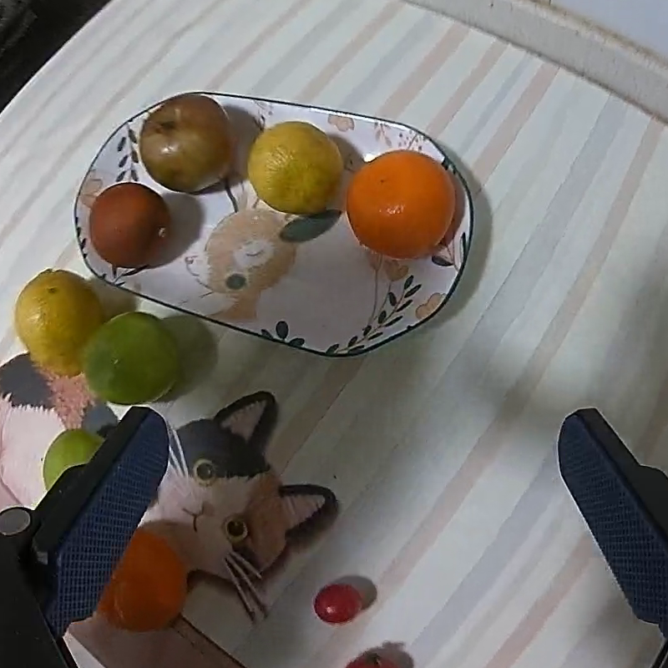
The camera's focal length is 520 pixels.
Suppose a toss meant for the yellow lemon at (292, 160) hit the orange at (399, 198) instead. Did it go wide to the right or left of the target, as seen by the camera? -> Right
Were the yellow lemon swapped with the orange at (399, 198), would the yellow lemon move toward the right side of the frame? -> Yes
